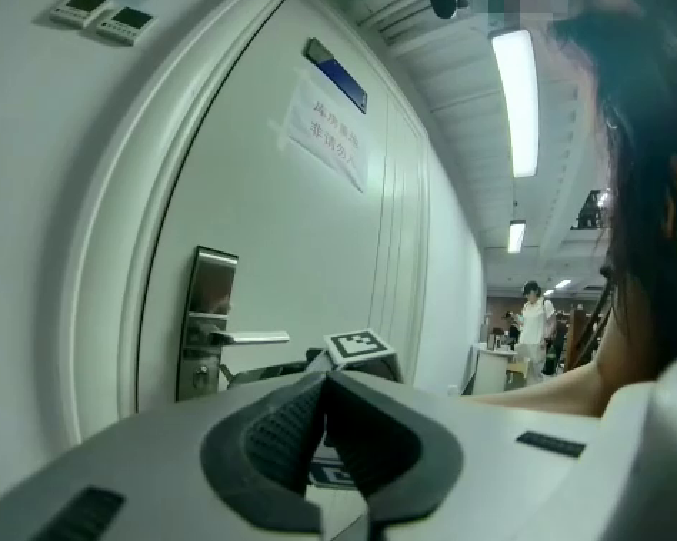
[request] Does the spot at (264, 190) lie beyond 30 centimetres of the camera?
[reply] Yes
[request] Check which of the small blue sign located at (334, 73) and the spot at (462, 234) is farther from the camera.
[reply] The spot at (462, 234), it's more distant.
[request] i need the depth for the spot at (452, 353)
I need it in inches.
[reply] Around 67.4 inches.
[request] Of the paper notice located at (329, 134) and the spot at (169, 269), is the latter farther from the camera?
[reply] No
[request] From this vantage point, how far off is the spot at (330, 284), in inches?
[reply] The camera is 20.3 inches from the spot at (330, 284).
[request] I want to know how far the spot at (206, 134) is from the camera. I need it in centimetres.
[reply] Close to 28.5 centimetres.
